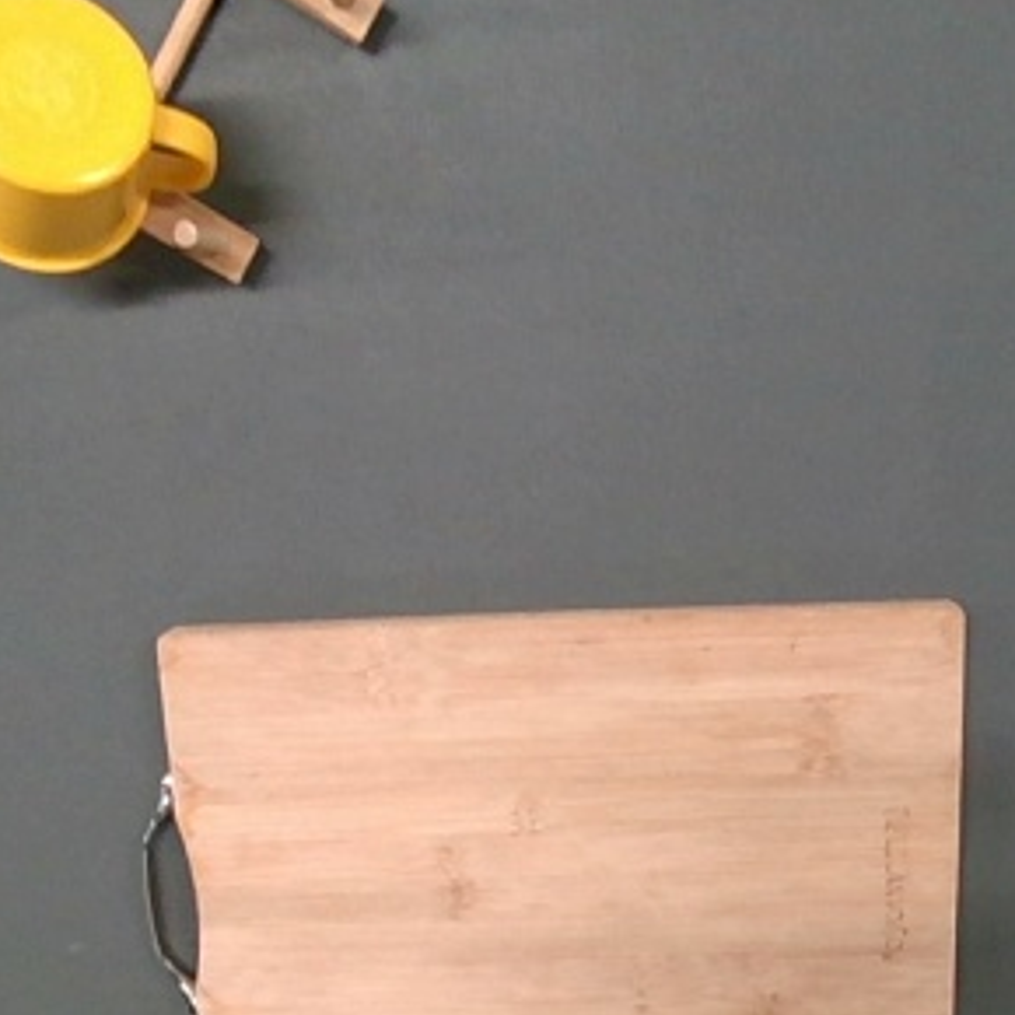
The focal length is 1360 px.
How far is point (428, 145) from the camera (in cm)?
52.5
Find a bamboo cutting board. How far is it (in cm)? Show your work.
Location: (565, 876)
Edges: (193, 890), (959, 869)
Size in pixels = sqrt((959 - 193)**2 + (890 - 869)**2) = 766 px
Real size ~ 32.8 cm
Depth = focal length * real size / size in pixels = 1360 * 32.8 / 766 = 58.2 cm
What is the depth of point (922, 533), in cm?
55.4
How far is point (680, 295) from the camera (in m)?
0.536
